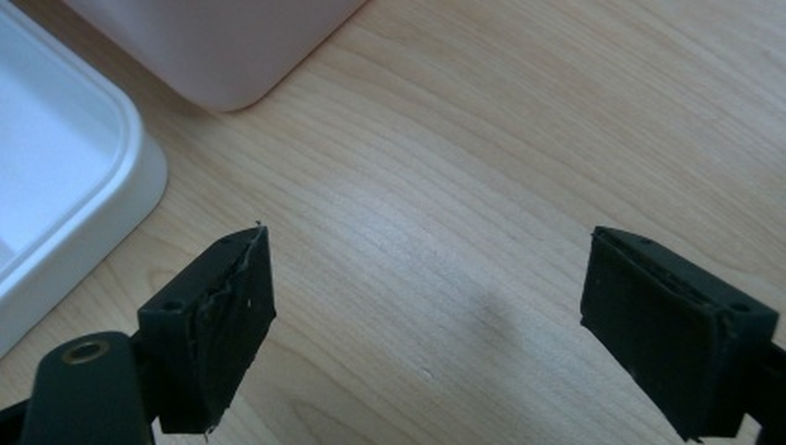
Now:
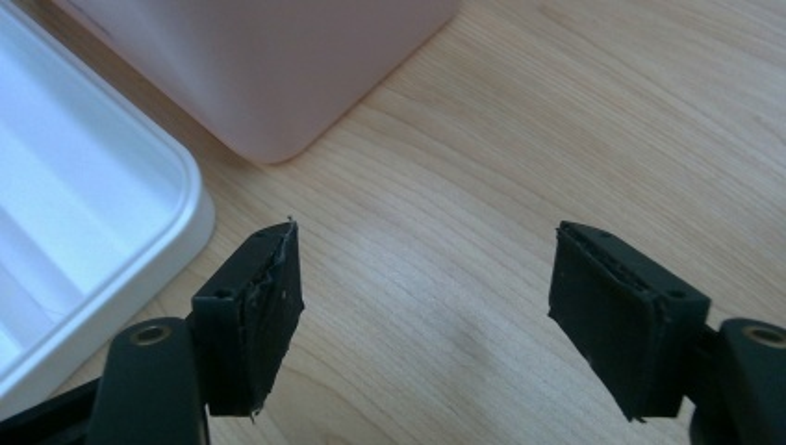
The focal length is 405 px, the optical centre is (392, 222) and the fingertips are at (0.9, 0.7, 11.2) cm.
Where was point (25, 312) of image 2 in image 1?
out of view
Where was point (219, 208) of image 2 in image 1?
[172, 162]
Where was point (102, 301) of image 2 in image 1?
[33, 265]
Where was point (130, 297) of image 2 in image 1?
[69, 262]
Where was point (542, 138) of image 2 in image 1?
[528, 78]
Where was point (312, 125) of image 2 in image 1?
[270, 66]
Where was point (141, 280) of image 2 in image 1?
[79, 242]
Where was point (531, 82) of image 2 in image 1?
[517, 16]
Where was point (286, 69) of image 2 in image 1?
out of view
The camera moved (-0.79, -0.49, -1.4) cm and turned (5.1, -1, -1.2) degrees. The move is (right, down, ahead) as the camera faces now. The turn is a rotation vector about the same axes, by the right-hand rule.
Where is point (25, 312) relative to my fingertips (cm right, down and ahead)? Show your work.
In image 1: out of view, so can't triangulate
Depth by eye ≈ 15.3 cm
Right of the camera ≈ -14.0 cm
Down from the camera ≈ 3.5 cm
Offset = (right, down, depth) − fingertips = (-14.0, 3.5, 15.3) − (0.9, 0.7, 11.2) = (-14.9, 2.8, 4.1) cm
If I closed now, would that point be between the fingertips? no
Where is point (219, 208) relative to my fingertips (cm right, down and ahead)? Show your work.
In image 1: (172, 162)
Lens distortion: small
With the camera's turn undone = (172, 162) rotated by (-5.1, 1, 1.2) degrees = (184, 194)
Disparity in x = 184 − 219 = -35 px
Pixels from centre = 184 − 392 = -208 px
Depth = (focal length × move right − pixels from centre × move ahead) ÷ disparity = (405 × (-0.79) − (-208) × (-1.4)) ÷ (-35) = (-319.95 − 291.2) ÷ (-35) = -611.15 ÷ (-35) = 17.5 cm
Right of the camera = (x − centre x) × depth ÷ focal length = (219 − 392) × 17.5 ÷ 405 = -7.5 cm
Down from the camera = (y − centre y) × depth ÷ focal length = (208 − 222) × 17.5 ÷ 405 = -0.6 cm
Offset = (right, down, depth) − fingertips = (-7.5, -0.6, 17.5) − (0.9, 0.7, 11.2) = (-8.4, -1.3, 6.3) cm
If I closed now, would that point be between the fingertips? no
